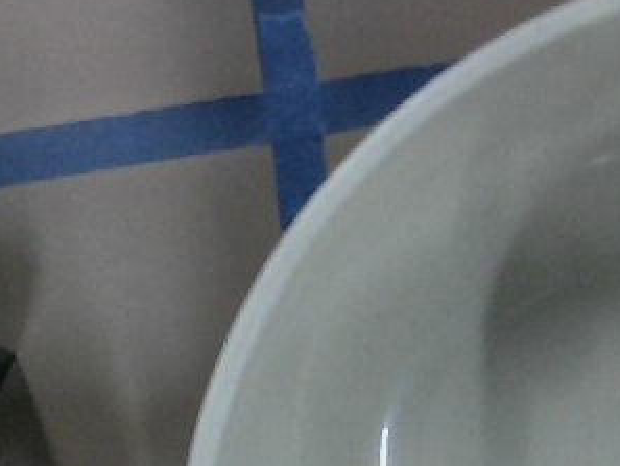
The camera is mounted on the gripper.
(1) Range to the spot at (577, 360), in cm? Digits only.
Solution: 19.8
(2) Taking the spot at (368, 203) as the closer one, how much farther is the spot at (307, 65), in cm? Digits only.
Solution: 4.4
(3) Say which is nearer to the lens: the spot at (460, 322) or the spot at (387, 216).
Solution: spot at (387, 216)
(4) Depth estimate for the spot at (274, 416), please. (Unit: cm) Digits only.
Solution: 17.1
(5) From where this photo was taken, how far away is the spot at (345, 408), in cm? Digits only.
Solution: 18.9
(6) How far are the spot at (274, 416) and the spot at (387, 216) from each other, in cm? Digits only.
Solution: 4.1
